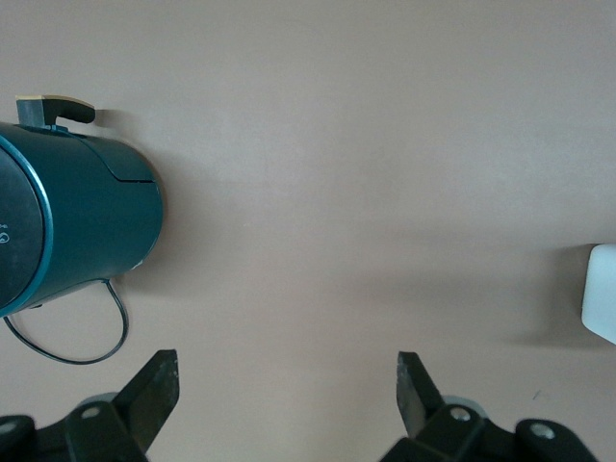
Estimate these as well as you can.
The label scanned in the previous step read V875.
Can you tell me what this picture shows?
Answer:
A pale surface with a teal rounded object that has a dark cord loop on the left, part of a white object at the right edge, and two black gripper fingers at the bottom.
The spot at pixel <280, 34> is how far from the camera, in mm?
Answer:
576 mm
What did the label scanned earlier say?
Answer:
The label read V875.
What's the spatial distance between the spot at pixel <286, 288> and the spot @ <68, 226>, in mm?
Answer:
333 mm
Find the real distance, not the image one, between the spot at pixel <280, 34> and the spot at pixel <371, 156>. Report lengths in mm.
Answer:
236 mm
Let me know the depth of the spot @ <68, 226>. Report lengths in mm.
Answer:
398 mm
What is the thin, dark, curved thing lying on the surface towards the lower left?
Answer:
A loop of cord
